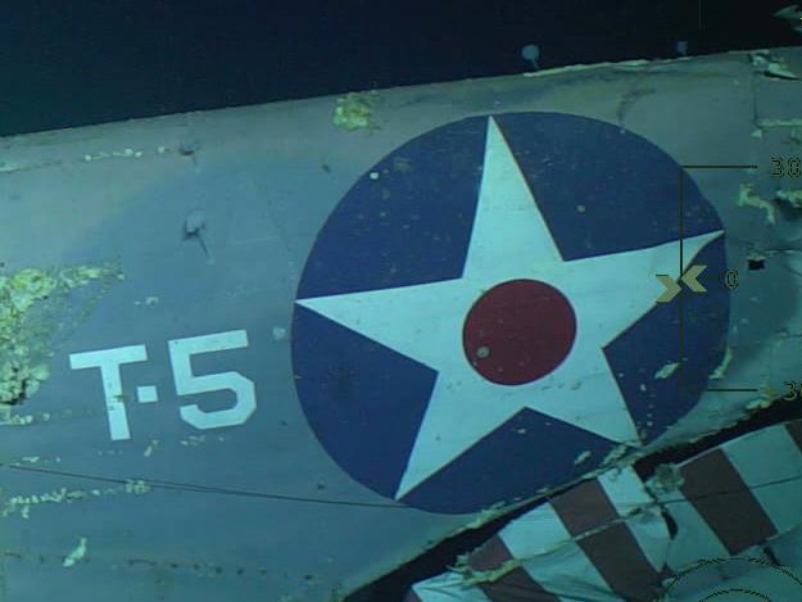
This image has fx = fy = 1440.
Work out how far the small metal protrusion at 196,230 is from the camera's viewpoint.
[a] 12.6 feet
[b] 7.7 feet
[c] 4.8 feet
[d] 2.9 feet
[a] 12.6 feet
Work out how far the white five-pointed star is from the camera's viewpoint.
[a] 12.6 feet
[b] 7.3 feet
[a] 12.6 feet
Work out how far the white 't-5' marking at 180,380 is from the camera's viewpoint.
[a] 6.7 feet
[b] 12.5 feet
[b] 12.5 feet
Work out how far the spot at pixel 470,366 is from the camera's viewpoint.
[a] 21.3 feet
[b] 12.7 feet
[b] 12.7 feet
